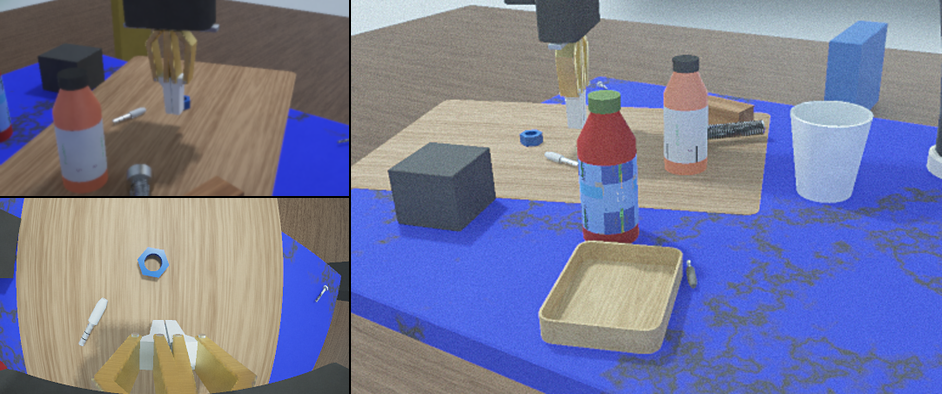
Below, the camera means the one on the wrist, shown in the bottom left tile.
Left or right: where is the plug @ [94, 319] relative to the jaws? left
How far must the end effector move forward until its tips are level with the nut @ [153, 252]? 0.010 m
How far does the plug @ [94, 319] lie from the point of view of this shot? 0.168 m
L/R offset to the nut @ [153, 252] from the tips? left 0.009 m
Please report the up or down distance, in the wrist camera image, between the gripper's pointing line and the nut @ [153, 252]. up 0.069 m
